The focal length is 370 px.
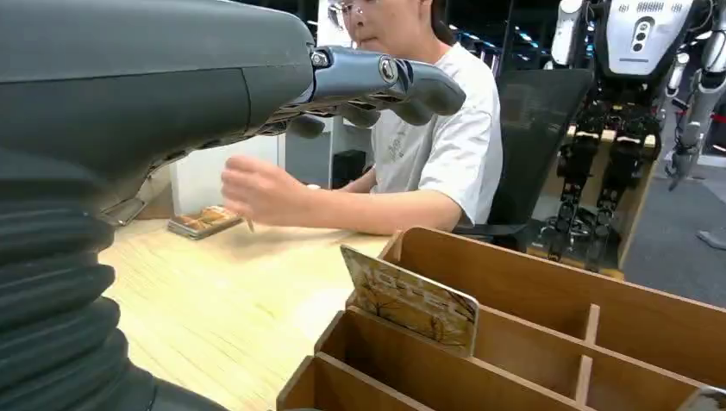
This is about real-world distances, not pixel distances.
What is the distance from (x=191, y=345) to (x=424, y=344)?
0.22 metres

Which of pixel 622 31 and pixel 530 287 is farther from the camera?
pixel 622 31

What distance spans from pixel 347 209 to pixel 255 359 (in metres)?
0.24

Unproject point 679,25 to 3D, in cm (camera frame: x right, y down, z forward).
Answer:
(121.1, -68.9, 138.9)

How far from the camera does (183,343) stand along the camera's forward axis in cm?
29.0

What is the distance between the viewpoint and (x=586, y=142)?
1.72 metres

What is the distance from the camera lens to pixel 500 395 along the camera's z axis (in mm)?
139

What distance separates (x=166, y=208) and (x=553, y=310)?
514 mm

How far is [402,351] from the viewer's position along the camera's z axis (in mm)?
160

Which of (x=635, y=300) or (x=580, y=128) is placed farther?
(x=580, y=128)

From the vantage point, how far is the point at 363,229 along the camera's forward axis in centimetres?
50.6

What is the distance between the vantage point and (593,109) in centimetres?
170.8

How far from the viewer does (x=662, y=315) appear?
5.82 inches

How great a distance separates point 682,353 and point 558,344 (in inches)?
2.01

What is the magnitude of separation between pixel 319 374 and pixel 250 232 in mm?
363

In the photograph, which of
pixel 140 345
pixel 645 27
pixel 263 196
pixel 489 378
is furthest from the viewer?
pixel 645 27

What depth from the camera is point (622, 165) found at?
66.94 inches

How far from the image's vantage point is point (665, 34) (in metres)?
1.41

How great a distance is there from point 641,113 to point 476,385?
1.98m

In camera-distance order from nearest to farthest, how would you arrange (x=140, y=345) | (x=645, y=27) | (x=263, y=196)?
(x=140, y=345) → (x=263, y=196) → (x=645, y=27)

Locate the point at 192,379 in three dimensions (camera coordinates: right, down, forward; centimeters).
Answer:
(-12.0, 12.2, 25.8)

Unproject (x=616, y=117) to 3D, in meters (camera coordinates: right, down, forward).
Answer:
(1.166, -0.406, 1.676)

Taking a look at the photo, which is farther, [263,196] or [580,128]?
[580,128]
